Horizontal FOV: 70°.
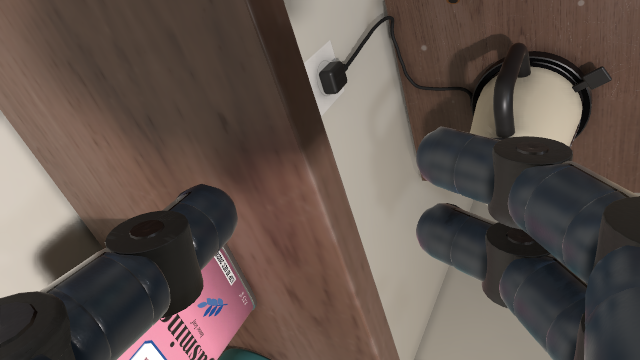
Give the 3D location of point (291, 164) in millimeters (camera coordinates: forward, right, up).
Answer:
(203, -13, 7)

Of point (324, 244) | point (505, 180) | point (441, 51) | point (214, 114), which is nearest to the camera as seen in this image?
point (505, 180)

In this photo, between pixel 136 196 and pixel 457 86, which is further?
pixel 457 86

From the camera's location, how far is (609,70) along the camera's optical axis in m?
0.680

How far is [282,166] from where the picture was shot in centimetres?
20.7

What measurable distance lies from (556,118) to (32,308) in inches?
26.51

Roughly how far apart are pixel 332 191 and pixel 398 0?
0.638m

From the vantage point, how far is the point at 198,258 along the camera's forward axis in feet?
0.363

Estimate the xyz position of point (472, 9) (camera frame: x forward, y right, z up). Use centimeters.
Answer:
(71.7, 24.0, 26.8)

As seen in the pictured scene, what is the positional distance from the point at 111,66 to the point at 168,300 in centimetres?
16.1

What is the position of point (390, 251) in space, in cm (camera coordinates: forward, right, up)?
(88.8, 13.7, -13.9)

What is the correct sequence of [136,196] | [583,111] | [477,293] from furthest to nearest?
[477,293] → [583,111] → [136,196]

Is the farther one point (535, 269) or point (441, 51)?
point (441, 51)

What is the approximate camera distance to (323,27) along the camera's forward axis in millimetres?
644

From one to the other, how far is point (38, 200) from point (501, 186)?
13.39 inches

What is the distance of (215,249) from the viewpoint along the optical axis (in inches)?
4.58

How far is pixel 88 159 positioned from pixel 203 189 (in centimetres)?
20.6

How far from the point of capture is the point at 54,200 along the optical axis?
344mm

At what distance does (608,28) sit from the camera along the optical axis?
2.125 feet

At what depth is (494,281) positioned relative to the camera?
0.111 meters

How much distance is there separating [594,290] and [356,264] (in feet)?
0.592

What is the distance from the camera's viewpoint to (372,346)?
0.882ft
